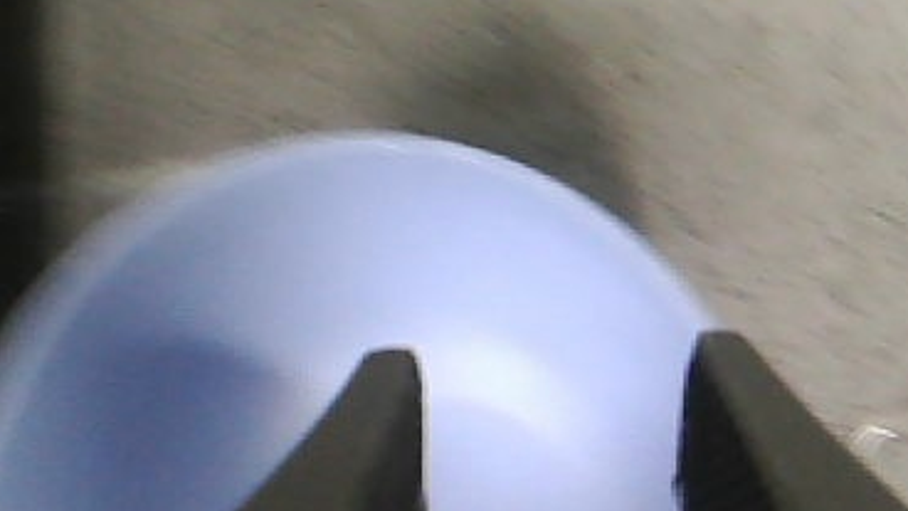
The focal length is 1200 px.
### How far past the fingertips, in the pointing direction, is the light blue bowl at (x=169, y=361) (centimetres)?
11.6 centimetres

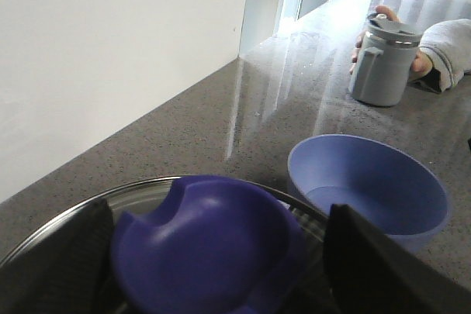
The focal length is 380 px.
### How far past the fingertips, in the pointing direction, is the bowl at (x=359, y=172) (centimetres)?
28.3 centimetres

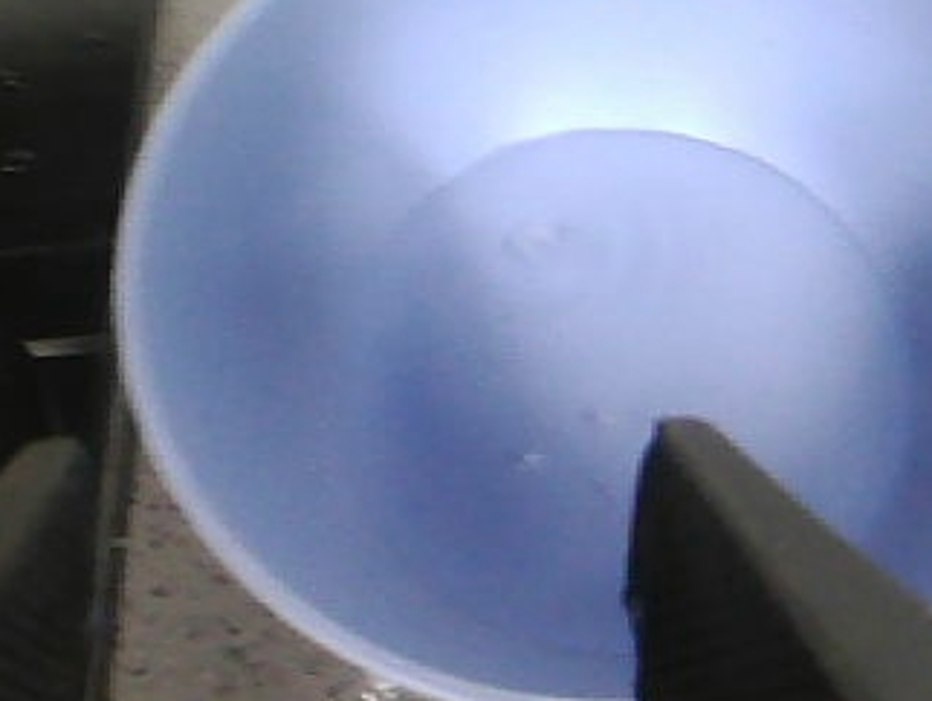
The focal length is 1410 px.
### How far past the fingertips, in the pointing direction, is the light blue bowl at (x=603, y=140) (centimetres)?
17.2 centimetres

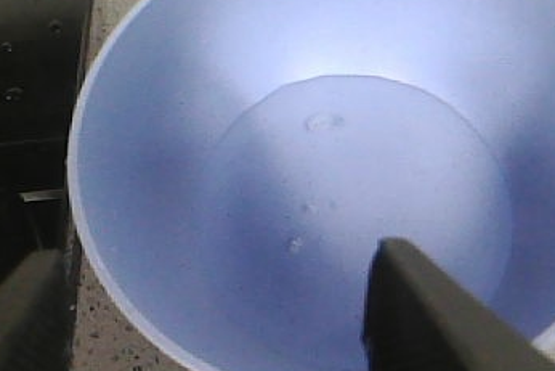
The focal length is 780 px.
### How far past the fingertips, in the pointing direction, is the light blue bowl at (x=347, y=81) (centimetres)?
16.9 centimetres

